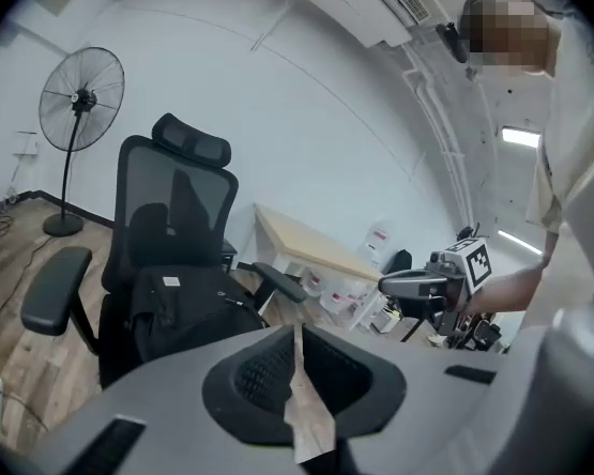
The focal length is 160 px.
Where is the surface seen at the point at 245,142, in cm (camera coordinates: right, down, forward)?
(-44.6, -83.3, 127.1)

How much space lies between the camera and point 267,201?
61.21 inches

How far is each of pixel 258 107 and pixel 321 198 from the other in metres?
1.096

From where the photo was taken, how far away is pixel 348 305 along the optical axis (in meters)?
1.964

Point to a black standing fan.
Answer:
[81, 102]

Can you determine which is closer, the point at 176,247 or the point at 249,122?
the point at 176,247

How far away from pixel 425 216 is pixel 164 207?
375.8cm

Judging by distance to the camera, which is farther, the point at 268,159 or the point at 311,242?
the point at 268,159

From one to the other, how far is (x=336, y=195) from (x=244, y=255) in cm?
123.5

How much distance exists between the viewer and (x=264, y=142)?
4.368ft

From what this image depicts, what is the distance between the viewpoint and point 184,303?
36.2 cm

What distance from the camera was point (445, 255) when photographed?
0.224 m

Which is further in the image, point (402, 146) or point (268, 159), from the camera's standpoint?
point (402, 146)

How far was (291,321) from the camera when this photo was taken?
4.443 ft

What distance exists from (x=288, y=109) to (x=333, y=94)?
0.546 metres

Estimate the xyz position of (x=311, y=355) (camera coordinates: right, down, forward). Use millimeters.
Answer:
(10, 78, 92)

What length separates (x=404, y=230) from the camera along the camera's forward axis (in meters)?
2.576

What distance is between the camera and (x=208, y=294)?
1.409ft
